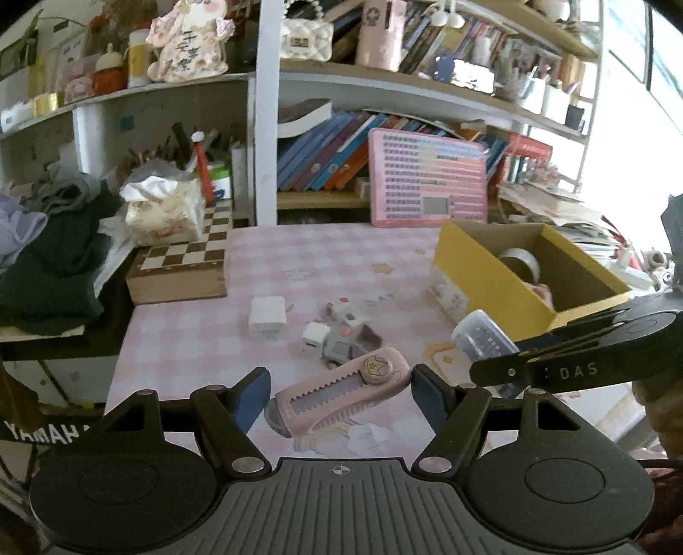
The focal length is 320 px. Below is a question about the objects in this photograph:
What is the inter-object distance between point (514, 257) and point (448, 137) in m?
0.422

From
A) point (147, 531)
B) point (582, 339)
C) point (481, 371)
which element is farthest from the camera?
point (481, 371)

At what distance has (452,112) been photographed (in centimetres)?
79.7

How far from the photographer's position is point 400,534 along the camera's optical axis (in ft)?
0.136

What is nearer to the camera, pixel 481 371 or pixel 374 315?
pixel 481 371

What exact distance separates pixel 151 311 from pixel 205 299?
8.2 cm

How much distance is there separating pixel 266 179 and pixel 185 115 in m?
0.381

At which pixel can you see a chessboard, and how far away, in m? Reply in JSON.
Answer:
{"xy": [184, 261], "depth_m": 0.404}

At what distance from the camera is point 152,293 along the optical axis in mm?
387

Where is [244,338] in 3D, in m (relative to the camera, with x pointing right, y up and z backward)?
(-0.117, -0.052, -0.366)

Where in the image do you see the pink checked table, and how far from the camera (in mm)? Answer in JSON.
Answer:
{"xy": [265, 256], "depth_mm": 524}

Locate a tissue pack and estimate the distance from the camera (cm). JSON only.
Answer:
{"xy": [164, 211], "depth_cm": 39.9}

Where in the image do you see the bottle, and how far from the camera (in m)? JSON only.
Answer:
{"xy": [483, 337], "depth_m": 0.214}

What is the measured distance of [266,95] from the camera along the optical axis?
47.4 cm

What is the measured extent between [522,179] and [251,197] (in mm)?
770

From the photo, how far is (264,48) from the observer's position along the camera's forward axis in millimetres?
417

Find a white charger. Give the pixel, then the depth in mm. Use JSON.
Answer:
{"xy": [268, 317], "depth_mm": 361}

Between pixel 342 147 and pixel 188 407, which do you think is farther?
pixel 342 147

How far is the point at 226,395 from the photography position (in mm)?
101

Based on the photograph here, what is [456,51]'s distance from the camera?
0.563m

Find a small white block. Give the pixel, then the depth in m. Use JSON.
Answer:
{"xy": [315, 335], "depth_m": 0.346}

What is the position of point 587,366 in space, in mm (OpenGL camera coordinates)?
(111, -32, -111)

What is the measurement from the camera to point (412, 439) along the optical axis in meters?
0.276
